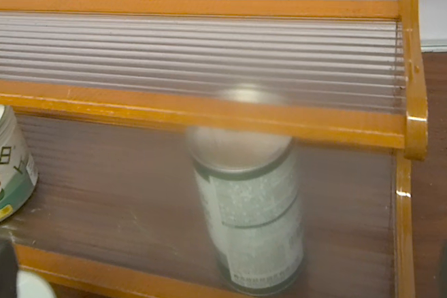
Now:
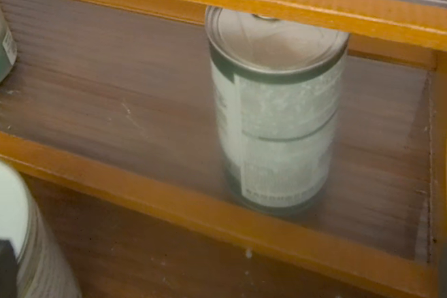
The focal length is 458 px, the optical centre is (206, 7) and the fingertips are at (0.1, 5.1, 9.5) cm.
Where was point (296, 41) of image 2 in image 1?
[255, 144]
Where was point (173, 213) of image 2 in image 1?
out of view
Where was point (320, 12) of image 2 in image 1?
[265, 123]
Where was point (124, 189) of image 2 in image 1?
[134, 287]
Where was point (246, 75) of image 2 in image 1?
[218, 176]
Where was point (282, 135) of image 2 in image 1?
[252, 222]
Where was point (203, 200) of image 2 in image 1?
[200, 289]
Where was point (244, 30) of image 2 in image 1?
[216, 140]
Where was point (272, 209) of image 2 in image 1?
[258, 290]
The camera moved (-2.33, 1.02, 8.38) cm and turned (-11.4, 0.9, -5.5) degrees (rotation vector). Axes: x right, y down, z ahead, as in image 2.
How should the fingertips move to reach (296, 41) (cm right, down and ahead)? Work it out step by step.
In image 1: (255, 144)
Lens distortion: small
Without the rotation = (255, 144) rotated by (11.4, -0.9, 5.5) degrees = (237, 53)
Disparity in x = 237 − 296 = -59 px
Pixels from centre = 237 − 206 = 31 px
Depth = (focal length × move right − pixels from centre × move ahead) / disparity = (458 × (-2.33) − 31 × 8.38) / (-59) = (-1067.14 − 259.78) / (-59) = -1326.92 / (-59) = 22.5 cm
Right of the camera = (x − centre x) × depth / focal length = (296 − 206) × 22.5 / 458 = 4.4 cm
Down from the camera = (y − centre y) × depth / focal length = (41 − 7) × 22.5 / 458 = 1.7 cm
From the fingertips = (right, down, depth) − fingertips = (4.4, 1.7, 22.5) − (0.1, 5.1, 9.5) = (4.3, -3.4, 13.0) cm
Would closing now pinch that exact spot? no
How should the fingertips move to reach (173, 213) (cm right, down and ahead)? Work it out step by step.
In image 1: out of view, so can't triangulate
Estimated depth ≈ 28.5 cm
Right of the camera ≈ -2.1 cm
Down from the camera ≈ 12.0 cm
From the fingertips = (right, down, depth) − fingertips = (-2.1, 12.0, 28.5) − (0.1, 5.1, 9.5) = (-2.2, 6.9, 19.0) cm
Would closing now pinch that exact spot? no
